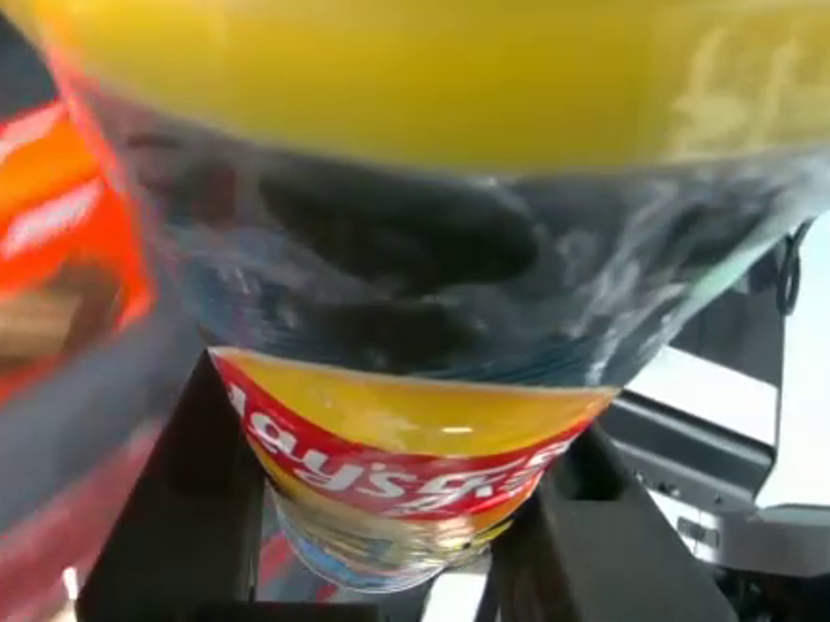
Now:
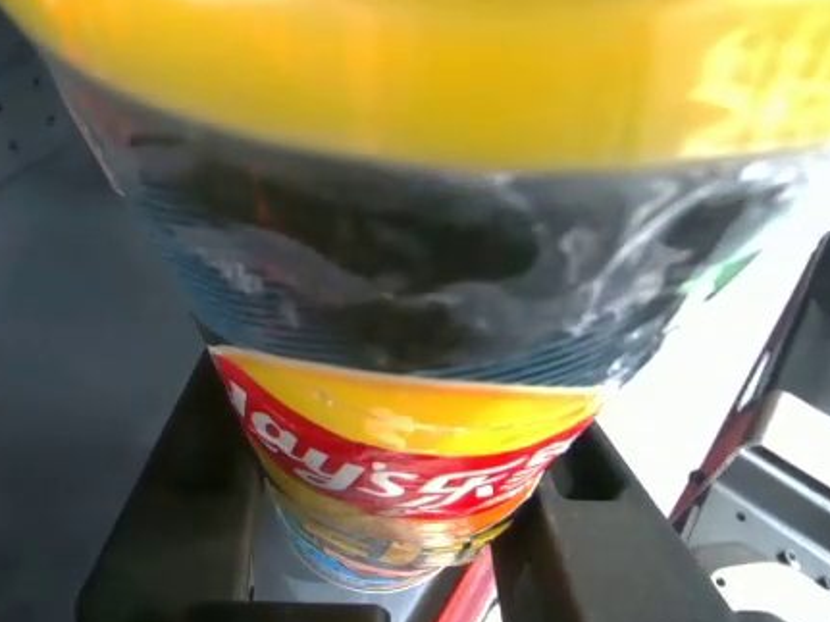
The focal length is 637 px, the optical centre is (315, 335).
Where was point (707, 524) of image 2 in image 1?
hidden
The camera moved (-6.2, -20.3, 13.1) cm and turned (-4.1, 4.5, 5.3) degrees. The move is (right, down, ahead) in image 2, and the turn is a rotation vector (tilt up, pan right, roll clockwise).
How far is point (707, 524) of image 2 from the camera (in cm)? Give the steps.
Same point in image 1: hidden, so can't triangulate
Depth ≈ 41.5 cm
